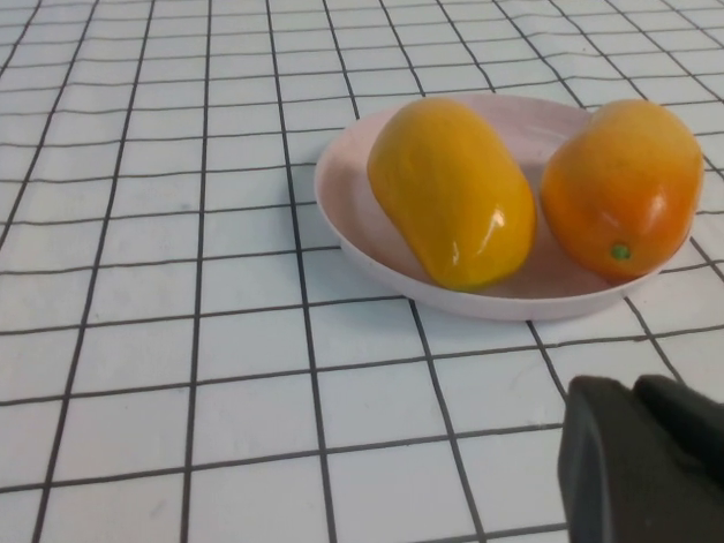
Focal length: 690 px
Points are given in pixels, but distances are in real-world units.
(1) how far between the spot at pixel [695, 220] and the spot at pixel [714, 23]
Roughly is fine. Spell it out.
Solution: eleven inches
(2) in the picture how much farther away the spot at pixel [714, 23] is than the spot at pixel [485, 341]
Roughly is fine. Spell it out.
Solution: ten inches
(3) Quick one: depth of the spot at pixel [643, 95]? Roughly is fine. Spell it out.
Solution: eighteen inches
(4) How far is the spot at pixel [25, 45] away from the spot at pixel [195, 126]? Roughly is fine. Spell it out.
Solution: eight inches
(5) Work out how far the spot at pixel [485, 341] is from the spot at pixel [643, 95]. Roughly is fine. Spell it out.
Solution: ten inches
